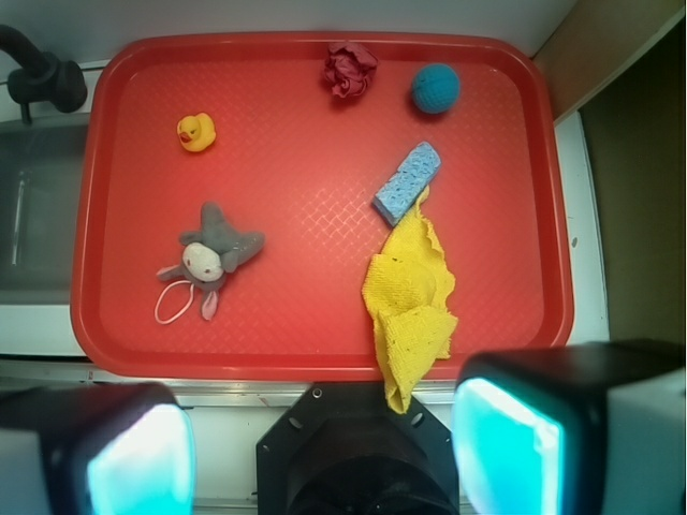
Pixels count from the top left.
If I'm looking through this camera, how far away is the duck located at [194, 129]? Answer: The depth is 29.0 centimeters.
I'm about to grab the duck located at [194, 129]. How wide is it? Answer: It's about 2.9 centimeters across.
